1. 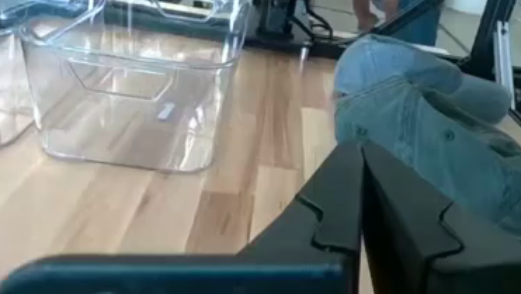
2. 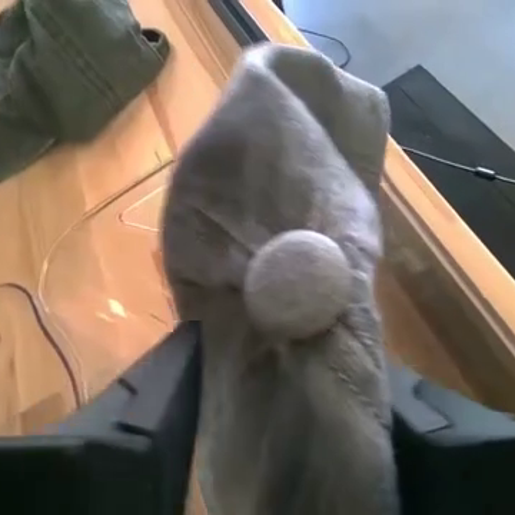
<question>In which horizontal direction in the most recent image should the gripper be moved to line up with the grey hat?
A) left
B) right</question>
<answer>A) left</answer>
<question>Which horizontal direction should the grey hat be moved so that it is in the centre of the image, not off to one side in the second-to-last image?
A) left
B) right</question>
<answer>A) left</answer>
